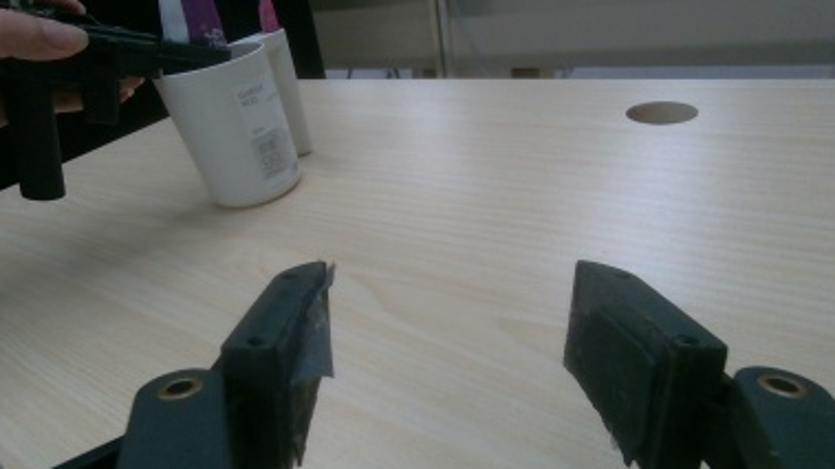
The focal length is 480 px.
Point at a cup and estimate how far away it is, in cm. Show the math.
Location: (221, 97)
Endpoints: (209, 67), (270, 199)
Apparent size = √((270 - 209)² + (199 - 67)²) = 145 px
True size ≈ 9.4 cm
Distance = focal length × true size / apparent size = 480 × 9.4 / 145 = 31.1 cm
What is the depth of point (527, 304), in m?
0.217
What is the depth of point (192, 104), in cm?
30.1
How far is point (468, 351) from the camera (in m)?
0.200
